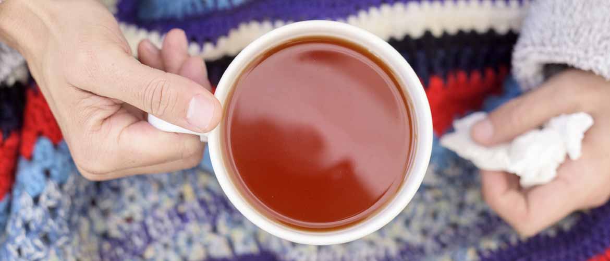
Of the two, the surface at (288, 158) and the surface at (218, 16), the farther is the surface at (218, 16).
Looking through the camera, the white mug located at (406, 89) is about 13 in away.
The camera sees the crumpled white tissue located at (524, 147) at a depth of 14 in.
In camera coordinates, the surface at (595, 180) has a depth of 15 in.
